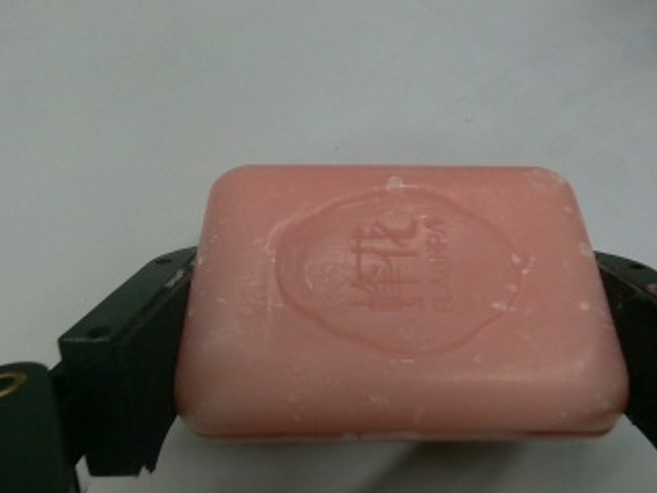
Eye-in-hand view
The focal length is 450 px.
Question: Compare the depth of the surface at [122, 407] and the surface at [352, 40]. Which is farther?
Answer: surface at [352, 40]

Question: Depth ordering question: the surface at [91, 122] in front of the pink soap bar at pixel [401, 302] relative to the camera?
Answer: no

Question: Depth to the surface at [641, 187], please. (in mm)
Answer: 127

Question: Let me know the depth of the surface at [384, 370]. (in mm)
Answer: 69

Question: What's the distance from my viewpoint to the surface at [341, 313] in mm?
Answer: 74

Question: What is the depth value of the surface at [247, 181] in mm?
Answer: 88

